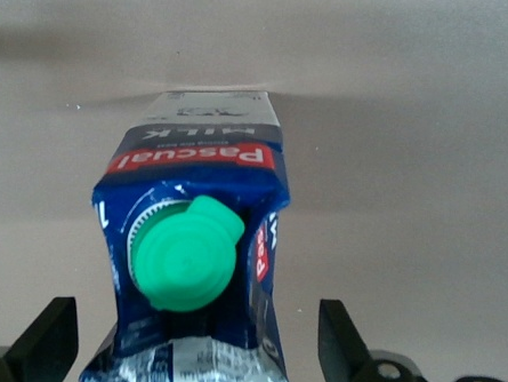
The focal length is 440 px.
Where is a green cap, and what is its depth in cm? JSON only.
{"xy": [184, 246], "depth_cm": 12.6}
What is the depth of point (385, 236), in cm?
34.4
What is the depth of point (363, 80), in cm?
30.7
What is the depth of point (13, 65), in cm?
30.4
